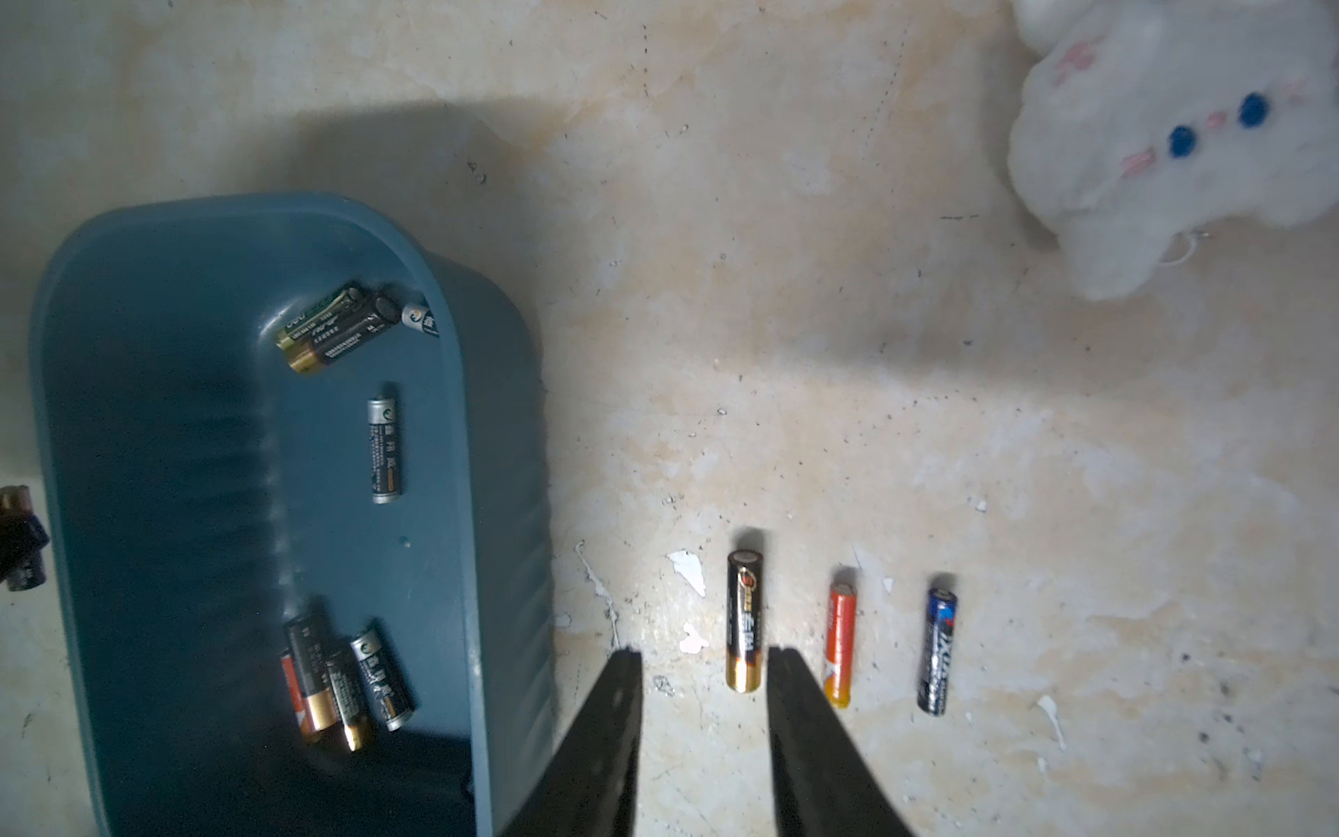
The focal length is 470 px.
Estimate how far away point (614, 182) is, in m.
0.184
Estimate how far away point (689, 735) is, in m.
0.200
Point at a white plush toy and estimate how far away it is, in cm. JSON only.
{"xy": [1178, 123], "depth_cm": 11.9}
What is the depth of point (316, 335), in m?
0.198
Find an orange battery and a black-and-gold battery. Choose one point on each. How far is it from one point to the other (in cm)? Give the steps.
Orange battery: at (844, 594), depth ≈ 17.5 cm
Black-and-gold battery: at (746, 562), depth ≈ 17.7 cm
Gap across the image ≈ 3.8 cm
Depth gap = 17.7 − 17.5 = 0.2 cm
Straight-line distance = √(gap across the image² + depth gap²) = √(3.8² + 0.2²) = 3.8 cm
